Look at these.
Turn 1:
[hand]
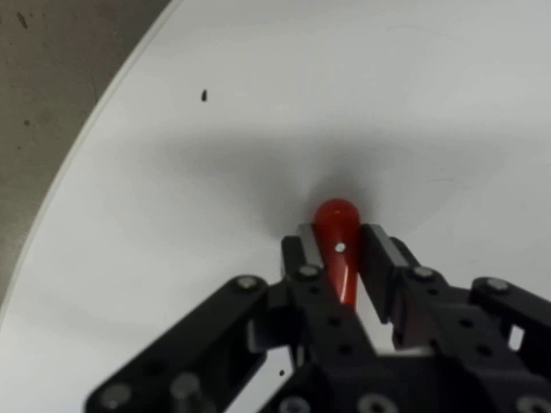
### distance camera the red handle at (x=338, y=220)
approx. 0.16 m

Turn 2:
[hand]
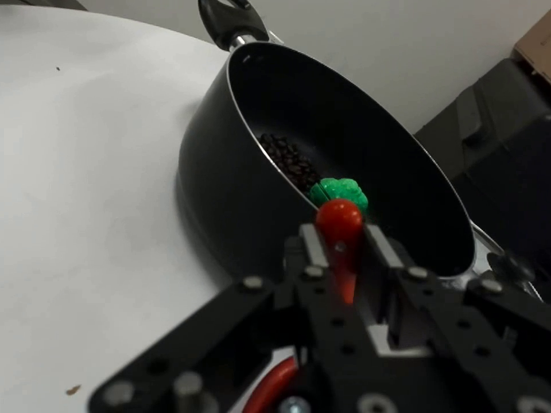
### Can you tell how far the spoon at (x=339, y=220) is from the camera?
approx. 0.16 m

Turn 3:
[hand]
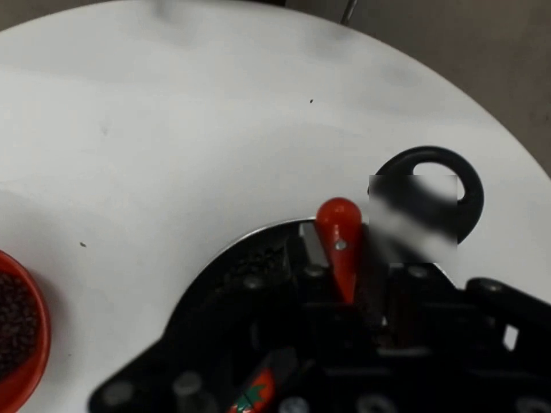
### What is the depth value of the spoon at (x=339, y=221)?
approx. 0.16 m

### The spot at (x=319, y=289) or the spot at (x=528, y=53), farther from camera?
the spot at (x=528, y=53)

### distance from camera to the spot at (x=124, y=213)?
approx. 0.40 m

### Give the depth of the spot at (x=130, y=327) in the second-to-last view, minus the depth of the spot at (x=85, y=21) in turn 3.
-0.16 m

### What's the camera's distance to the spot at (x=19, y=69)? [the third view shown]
approx. 0.39 m

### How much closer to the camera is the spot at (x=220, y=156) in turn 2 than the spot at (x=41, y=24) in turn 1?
0.51 m

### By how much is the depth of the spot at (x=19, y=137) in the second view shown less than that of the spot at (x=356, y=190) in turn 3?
0.14 m

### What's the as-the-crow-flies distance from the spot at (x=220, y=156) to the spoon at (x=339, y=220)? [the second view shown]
approx. 0.13 m

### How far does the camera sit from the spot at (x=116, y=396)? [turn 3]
approx. 0.08 m

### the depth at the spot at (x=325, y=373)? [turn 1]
approx. 0.08 m

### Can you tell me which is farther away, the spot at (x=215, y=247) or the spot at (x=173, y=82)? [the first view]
the spot at (x=215, y=247)

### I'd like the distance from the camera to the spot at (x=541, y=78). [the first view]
approx. 0.15 m

